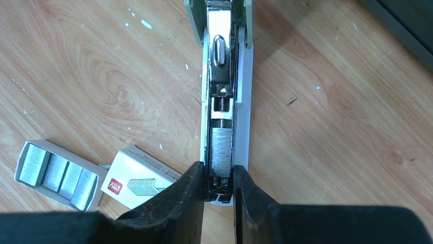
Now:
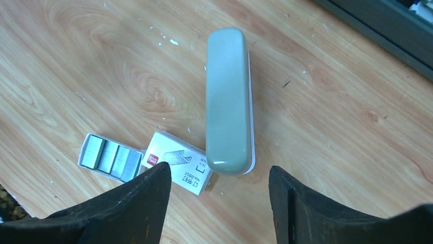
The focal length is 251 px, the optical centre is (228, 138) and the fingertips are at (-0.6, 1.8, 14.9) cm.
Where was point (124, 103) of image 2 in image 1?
[77, 101]
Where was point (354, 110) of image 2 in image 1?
[374, 146]
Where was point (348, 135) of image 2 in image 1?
[362, 177]
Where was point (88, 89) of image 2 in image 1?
[29, 76]
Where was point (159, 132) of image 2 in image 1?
[124, 150]
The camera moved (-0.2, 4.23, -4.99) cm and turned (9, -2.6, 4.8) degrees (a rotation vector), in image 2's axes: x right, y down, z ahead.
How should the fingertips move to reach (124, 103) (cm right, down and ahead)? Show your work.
Match in image 1: (77, 101)
Lens distortion: small
Corrected for the turn = (77, 101) rotated by (-9, 2.6, -4.8) degrees = (92, 153)
Shift in y = 153 - 103 = 50 px
Pixels from centre = 153 - 138 = 15 px
Depth = (focal length × move down - pixels from centre × move ahead) / shift = (251 × 4.23 - 15 × (-4.99)) / 50 = (1061.73 - (-74.85)) / 50 = 1136.58 / 50 = 22.7 cm
Right of the camera = (x - centre x) × depth / focal length = (124 - 228) × 22.7 / 251 = -9.4 cm
Down from the camera = (y - centre y) × depth / focal length = (103 - 138) × 22.7 / 251 = -3.2 cm
Offset = (right, down, depth) - fingertips = (-9.4, -3.2, 22.7) - (-0.6, 1.8, 14.9) = (-8.8, -5.0, 7.8) cm
Would closing now pinch that exact spot? no
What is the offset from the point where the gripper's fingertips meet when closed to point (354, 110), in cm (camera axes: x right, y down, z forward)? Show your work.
Match in image 1: (374, 146)
Lens distortion: small
Corrected for the turn = (374, 146) rotated by (-9, 2.6, -4.8) degrees = (394, 173)
Shift in y = 173 - 110 = 63 px
Pixels from centre = 173 - 138 = 35 px
Depth = (focal length × move down - pixels from centre × move ahead) / shift = (251 × 4.23 - 35 × (-4.99)) / 63 = (1061.73 - (-174.65)) / 63 = 1236.38 / 63 = 19.6 cm
Right of the camera = (x - centre x) × depth / focal length = (354 - 228) × 19.6 / 251 = 9.8 cm
Down from the camera = (y - centre y) × depth / focal length = (110 - 138) × 19.6 / 251 = -2.2 cm
Offset = (right, down, depth) - fingertips = (9.8, -2.2, 19.6) - (-0.6, 1.8, 14.9) = (10.4, -4.0, 4.7) cm
Would closing now pinch that exact spot? no
